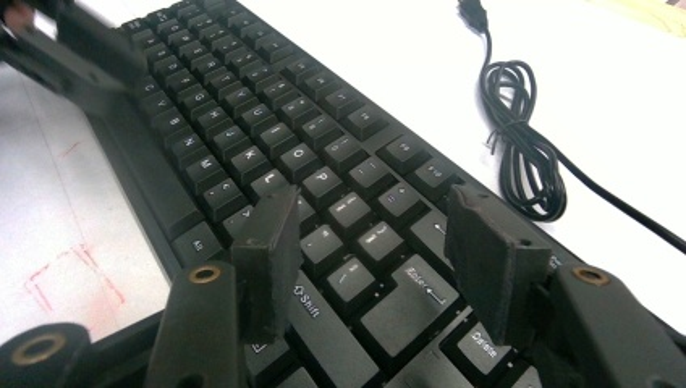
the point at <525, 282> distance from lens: 71 millimetres
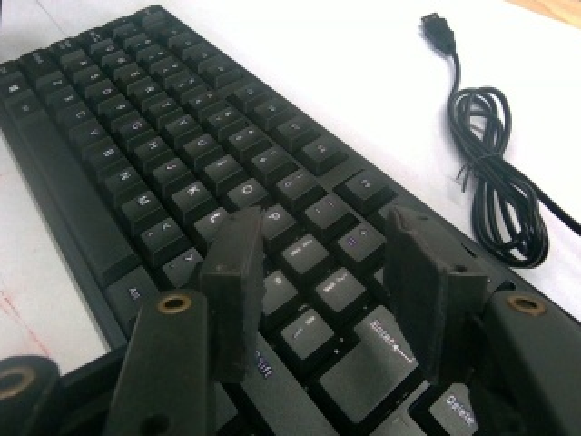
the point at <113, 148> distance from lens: 187 millimetres
